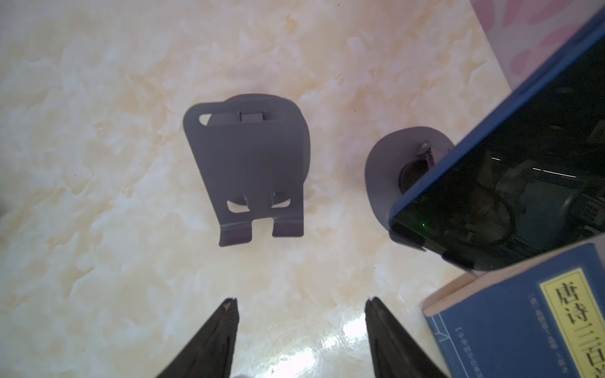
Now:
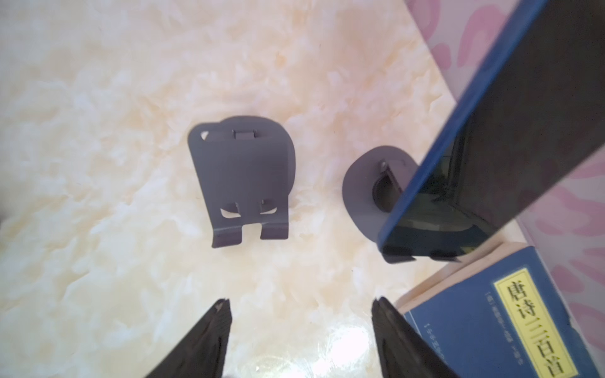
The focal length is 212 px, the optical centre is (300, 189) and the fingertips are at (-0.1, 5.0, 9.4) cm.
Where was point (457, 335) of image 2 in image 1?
[493, 339]
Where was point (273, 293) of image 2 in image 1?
[288, 292]
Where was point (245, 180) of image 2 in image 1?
[254, 170]
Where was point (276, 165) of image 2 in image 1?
[288, 151]
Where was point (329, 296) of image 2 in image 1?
[349, 294]
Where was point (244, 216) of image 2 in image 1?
[254, 210]
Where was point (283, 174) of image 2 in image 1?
[296, 161]
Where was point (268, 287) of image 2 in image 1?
[282, 285]
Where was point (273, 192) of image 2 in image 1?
[286, 183]
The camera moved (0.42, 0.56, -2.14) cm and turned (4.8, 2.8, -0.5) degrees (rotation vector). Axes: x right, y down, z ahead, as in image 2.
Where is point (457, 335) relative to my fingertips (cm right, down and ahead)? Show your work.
Same point in image 1: (493, 339)
Lens distortion: small
Without the rotation = (493, 339) rotated by (-4.8, -2.8, 0.5) degrees = (485, 362)
Shift in x = 485 - 457 = 28 px
Pixels from centre = 485 - 300 = 185 px
Depth = (focal length · move right - pixels from centre · move ahead) / shift = (212 · 0.42 - 185 · (-2.14)) / 28 = (89.04 - (-395.9)) / 28 = 484.94 / 28 = 17.3 cm
Right of the camera ≈ 12.8 cm
Down from the camera ≈ 11.1 cm
From the fingertips = (right, down, depth) - fingertips = (12.8, 11.1, 17.3) - (-0.1, 5.0, 9.4) = (12.9, 6.1, 7.9) cm
Would closing now pinch that exact spot? no
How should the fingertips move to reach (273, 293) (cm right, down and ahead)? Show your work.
Same point in image 1: (288, 292)
Lens distortion: small
Without the rotation = (288, 292) rotated by (-4.8, -2.8, 0.5) degrees = (276, 315)
Shift in y = 315 - 293 = 22 px
Pixels from centre = 315 - 189 = 126 px
Depth = (focal length · move down - pixels from centre · move ahead) / shift = (212 · 0.56 - 126 · (-2.14)) / 22 = (118.72 - (-269.64)) / 22 = 388.36 / 22 = 17.7 cm
Right of the camera ≈ -2.2 cm
Down from the camera ≈ 8.1 cm
From the fingertips = (right, down, depth) - fingertips = (-2.2, 8.1, 17.7) - (-0.1, 5.0, 9.4) = (-2.1, 3.1, 8.3) cm
Would closing now pinch that exact spot? no
